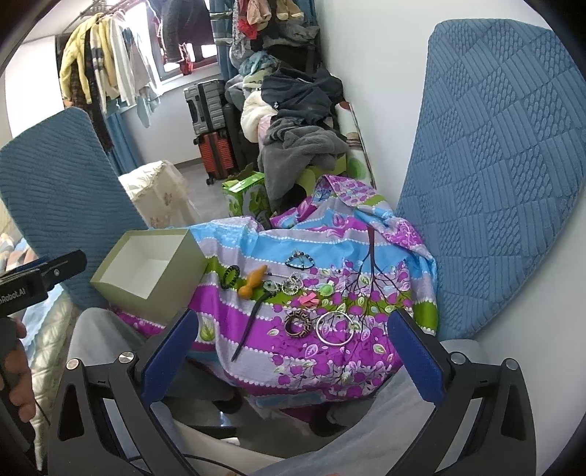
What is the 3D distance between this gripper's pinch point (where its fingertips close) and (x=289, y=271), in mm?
330

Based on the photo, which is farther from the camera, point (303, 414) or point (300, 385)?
point (303, 414)

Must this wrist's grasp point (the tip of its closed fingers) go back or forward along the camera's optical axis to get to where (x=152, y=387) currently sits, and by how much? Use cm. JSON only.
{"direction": "back", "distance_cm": 7.0}

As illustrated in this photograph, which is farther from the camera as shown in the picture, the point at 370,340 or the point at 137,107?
the point at 137,107

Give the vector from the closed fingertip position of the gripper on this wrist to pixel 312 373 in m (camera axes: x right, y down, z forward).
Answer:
(0.031, 0.157, 0.168)

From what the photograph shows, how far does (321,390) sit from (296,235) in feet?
1.13

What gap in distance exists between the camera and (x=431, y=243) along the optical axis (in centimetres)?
36.2

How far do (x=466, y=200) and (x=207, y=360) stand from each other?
60.0 cm

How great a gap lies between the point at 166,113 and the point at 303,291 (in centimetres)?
234.3

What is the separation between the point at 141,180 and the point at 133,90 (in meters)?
0.79

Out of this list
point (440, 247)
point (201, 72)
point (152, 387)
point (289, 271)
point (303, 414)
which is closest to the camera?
point (152, 387)

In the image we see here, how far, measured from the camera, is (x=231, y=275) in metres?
0.44

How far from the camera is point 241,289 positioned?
40.6 centimetres

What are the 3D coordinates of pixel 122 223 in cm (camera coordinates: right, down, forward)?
(-47.7, -6.0, 50.8)

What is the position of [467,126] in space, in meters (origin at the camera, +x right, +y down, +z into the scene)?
(0.259, -0.172, 0.218)

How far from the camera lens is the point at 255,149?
1.45 m

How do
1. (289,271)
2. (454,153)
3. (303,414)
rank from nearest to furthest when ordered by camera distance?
(454,153), (289,271), (303,414)

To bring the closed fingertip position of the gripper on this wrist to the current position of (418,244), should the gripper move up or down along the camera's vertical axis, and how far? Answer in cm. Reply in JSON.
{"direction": "up", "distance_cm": 3.7}

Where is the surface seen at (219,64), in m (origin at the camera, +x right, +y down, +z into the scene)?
(-0.611, -1.540, 1.396)

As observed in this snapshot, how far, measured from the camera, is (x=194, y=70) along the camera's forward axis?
1.44 metres

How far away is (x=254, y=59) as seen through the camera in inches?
43.34

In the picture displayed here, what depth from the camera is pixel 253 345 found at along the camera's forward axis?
34.4 cm

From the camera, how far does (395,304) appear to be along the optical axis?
0.36 m

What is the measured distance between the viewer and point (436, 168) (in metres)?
0.32

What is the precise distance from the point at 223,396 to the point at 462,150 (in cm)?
81.7

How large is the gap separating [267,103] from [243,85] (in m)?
0.46

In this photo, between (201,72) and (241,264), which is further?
(201,72)
